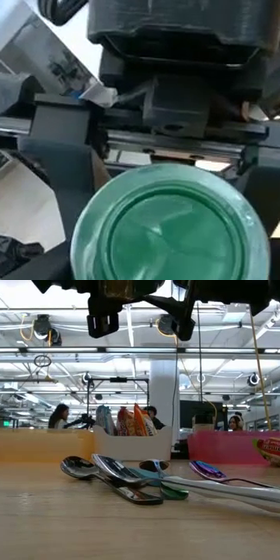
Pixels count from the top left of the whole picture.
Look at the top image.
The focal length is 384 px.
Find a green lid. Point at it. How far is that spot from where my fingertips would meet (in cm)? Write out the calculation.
Where the fingertips would meet: at (174, 252), depth ≈ 10.9 cm
Green lid: at (168, 260), depth ≈ 8.0 cm
Ahead = object depth - fingertip depth = 8.0 - 10.9 = -2.9 cm
Right of the fingertips ≈ -0.4 cm
Down from the fingertips ≈ -0.3 cm
Distance = sqrt(ahead^2 + right^2 + down^2) = sqrt((-2.9)^2 + (-0.4)^2 + (-0.3)^2) = 2.9 cm
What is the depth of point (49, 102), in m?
0.146
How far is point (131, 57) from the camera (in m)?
0.115
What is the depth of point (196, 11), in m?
0.088
